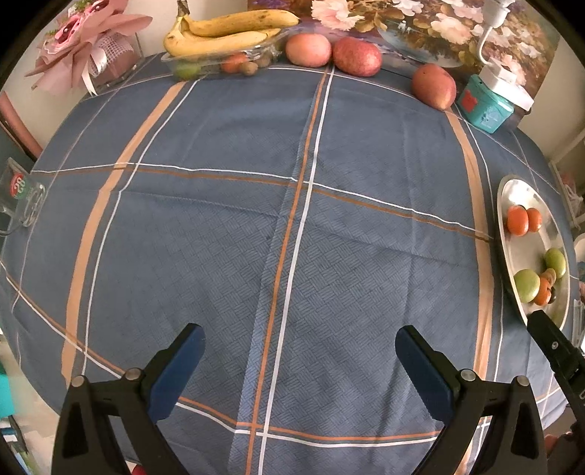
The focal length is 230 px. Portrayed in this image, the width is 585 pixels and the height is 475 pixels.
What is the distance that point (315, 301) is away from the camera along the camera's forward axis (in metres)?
0.169

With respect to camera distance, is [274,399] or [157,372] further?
[274,399]

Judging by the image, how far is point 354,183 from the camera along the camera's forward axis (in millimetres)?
209

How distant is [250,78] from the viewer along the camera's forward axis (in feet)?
0.907

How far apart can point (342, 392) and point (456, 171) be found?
0.894 feet

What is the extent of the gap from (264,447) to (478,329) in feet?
0.740

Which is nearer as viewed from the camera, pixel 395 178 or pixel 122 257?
pixel 122 257

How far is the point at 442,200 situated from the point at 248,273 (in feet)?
0.689

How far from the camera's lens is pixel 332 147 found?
225 mm

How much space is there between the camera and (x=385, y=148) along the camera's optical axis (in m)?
0.228

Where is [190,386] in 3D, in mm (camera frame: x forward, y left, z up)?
(140, 82, -115)

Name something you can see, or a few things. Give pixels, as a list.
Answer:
- pink bouquet (89, 36)
- glass mug (18, 204)

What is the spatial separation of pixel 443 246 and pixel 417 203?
5.0 cm

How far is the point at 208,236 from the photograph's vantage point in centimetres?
18.7

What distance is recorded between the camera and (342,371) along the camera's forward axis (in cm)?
14.9

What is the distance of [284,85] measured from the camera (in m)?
0.268

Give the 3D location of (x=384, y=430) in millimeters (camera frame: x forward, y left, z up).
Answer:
(127, -76, -156)

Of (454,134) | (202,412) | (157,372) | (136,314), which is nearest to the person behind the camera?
(157,372)
